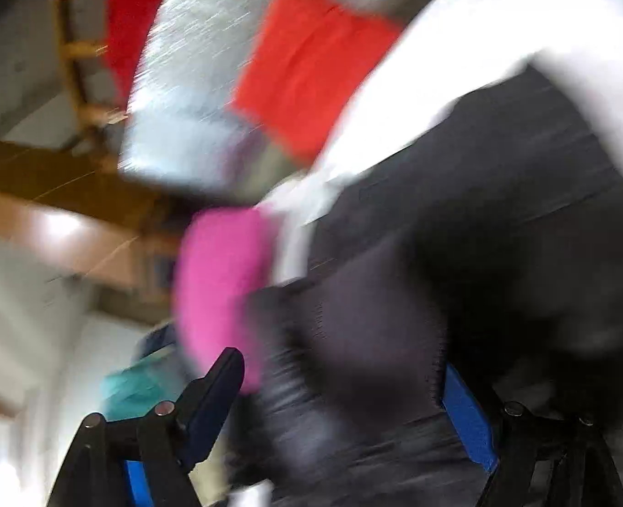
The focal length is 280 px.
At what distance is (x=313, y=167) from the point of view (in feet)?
2.00

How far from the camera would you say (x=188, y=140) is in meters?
0.81

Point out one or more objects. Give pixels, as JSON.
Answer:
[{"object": "dark jacket", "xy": [489, 234]}]

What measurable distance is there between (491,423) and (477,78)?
0.820ft

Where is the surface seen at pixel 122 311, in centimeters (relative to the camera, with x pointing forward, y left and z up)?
(376.8, 309.6, -87.5)

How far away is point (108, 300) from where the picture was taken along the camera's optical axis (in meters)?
3.74

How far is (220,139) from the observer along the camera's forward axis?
2.700 feet

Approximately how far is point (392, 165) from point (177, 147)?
83.7 centimetres

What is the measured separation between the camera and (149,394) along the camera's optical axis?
2.410 ft

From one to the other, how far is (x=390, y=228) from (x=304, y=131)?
18.18 inches

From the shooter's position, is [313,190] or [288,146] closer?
[313,190]

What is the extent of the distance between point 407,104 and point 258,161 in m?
0.69

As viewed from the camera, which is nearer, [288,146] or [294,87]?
[294,87]

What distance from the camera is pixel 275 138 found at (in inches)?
26.54

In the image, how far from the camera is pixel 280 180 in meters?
0.96

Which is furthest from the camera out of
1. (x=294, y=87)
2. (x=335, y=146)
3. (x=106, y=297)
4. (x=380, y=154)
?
(x=106, y=297)

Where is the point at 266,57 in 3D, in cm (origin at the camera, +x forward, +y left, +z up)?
(57.5, 12.2, 49.3)

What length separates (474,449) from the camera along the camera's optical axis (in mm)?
59
